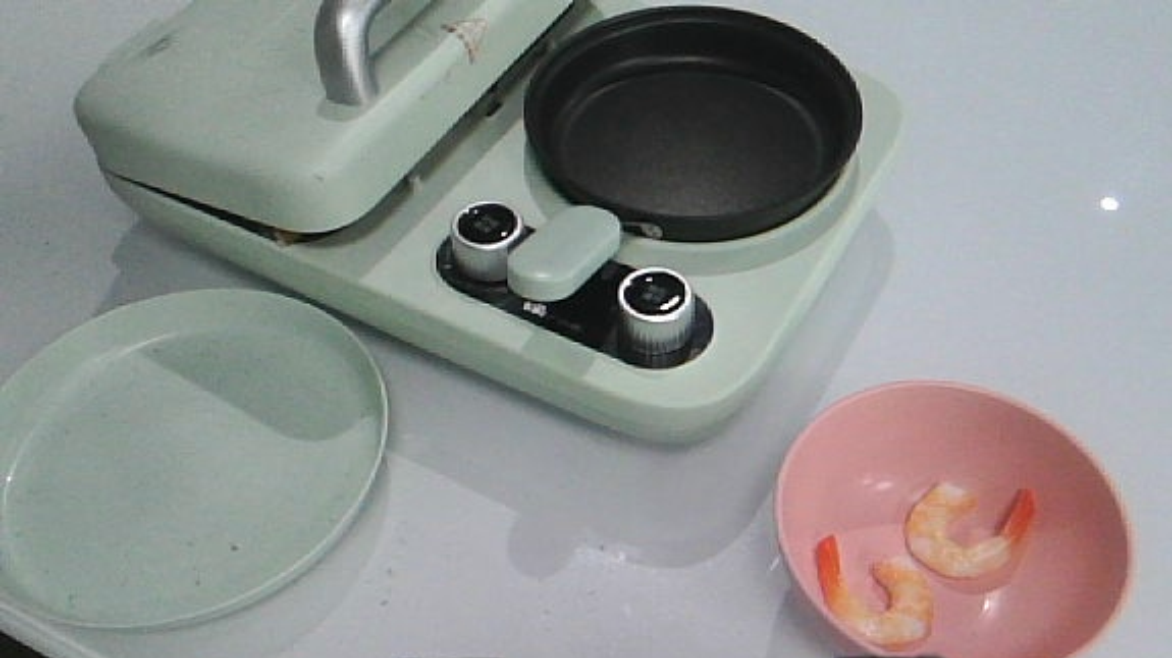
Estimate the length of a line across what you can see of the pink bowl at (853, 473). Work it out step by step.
Actual size ≈ 13.1 cm
Opposite edges: (780, 477), (1126, 580)
Size in the image = √((1126 - 780)² + (580 - 477)²) = 361 px
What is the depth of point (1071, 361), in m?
0.506
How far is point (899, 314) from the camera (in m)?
0.522
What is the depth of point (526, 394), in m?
0.491
